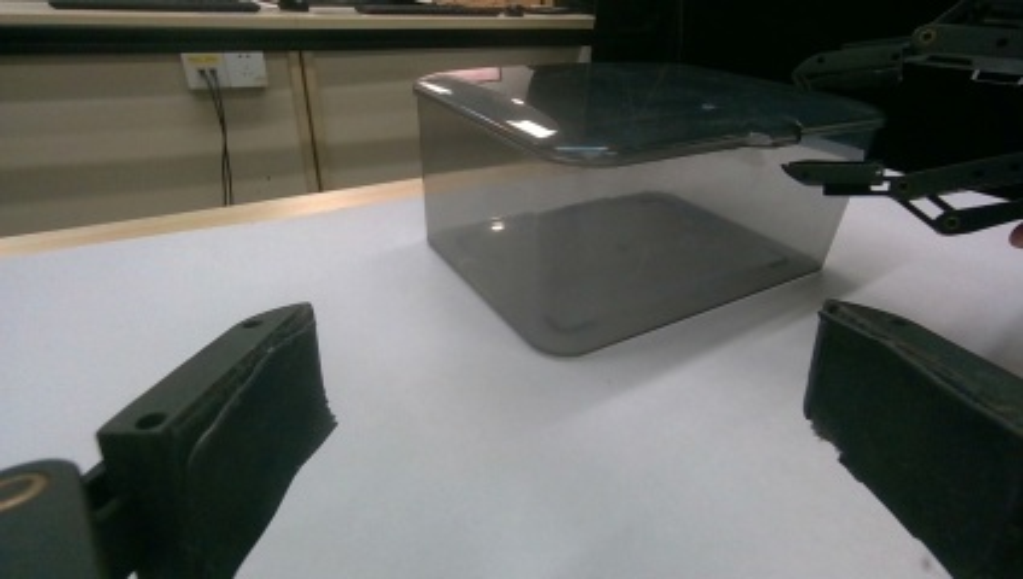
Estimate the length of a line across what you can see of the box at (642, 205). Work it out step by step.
Actual size ≈ 23.0 cm
Edges: (427, 216), (822, 196)
Size in pixels = √((822 - 427)² + (216 - 196)²) = 396 px
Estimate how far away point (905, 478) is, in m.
0.073
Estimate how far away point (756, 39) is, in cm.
133.2
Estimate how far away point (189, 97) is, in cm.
119.3
